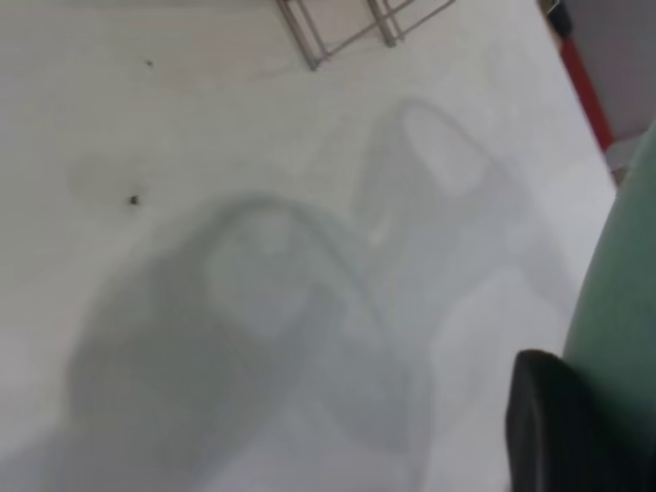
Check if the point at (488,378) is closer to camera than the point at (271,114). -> No.
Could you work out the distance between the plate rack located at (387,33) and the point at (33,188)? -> 0.271m.
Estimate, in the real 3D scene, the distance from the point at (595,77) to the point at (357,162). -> 2.548m.
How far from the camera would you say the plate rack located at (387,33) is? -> 0.422m.
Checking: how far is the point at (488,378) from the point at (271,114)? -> 0.228m.
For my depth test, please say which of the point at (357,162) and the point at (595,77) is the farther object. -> The point at (595,77).
